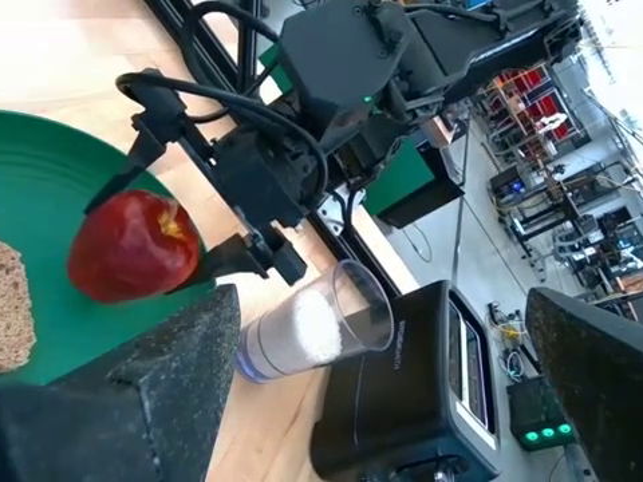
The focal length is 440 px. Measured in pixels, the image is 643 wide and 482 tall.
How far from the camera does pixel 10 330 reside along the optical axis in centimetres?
28.0

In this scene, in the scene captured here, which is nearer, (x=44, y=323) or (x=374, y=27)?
(x=374, y=27)

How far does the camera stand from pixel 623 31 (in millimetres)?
4317

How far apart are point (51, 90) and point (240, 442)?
367 millimetres

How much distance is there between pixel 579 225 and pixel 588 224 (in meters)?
0.088

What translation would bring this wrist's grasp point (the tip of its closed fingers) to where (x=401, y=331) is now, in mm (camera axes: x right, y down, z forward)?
(76, 86, 393)

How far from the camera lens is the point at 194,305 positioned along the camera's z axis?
0.308 feet

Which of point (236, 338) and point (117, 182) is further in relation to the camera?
point (117, 182)

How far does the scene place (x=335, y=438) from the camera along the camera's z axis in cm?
44.4

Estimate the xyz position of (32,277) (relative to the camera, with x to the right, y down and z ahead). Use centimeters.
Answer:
(-20.2, 2.6, 31.6)

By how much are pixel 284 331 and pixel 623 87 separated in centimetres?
534.1

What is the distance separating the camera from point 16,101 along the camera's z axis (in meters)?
0.383

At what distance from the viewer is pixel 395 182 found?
185.0cm

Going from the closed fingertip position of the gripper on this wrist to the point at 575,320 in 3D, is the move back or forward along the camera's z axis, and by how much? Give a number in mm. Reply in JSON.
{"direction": "back", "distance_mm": 25}

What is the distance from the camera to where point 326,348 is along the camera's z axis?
1.247ft

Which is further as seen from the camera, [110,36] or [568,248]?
[568,248]

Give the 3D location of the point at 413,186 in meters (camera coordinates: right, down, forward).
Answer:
(0.388, -0.229, 1.829)

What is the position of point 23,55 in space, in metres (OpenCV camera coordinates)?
(-0.269, -0.168, 0.408)

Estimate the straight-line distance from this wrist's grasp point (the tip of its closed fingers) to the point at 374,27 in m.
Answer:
0.190

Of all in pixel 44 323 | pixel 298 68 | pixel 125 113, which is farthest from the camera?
pixel 125 113

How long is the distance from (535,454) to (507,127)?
132.71 inches

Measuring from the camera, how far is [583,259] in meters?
4.356

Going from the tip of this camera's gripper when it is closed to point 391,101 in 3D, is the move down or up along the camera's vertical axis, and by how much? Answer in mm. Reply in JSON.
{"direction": "up", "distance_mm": 104}

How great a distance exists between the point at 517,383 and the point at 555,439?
439mm

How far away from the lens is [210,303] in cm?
9.5

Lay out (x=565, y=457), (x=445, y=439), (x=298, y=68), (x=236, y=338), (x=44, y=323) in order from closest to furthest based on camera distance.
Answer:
(x=236, y=338), (x=298, y=68), (x=44, y=323), (x=445, y=439), (x=565, y=457)

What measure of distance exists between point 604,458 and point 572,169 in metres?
5.209
